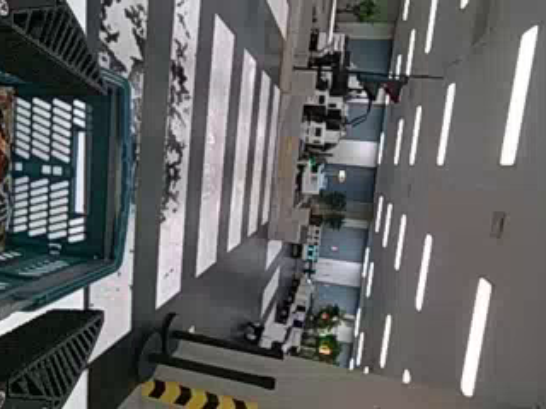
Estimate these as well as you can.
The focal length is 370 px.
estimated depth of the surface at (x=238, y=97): 386.0 centimetres.
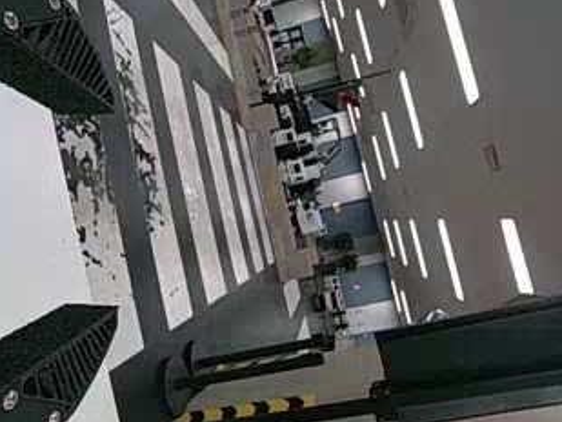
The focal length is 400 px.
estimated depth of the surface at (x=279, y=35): 1423.1 centimetres.
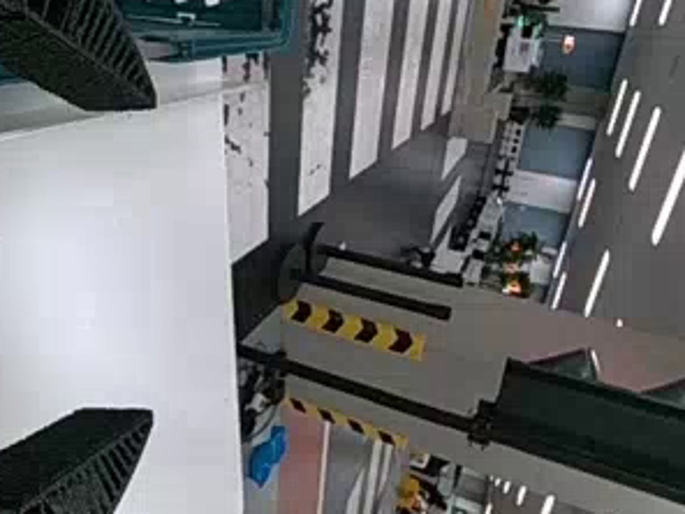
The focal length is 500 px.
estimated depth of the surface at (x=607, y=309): 731.5 centimetres.
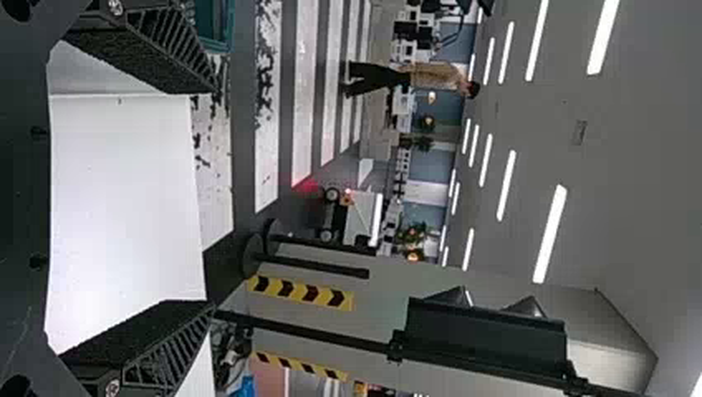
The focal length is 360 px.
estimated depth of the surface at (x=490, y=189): 756.4 centimetres.
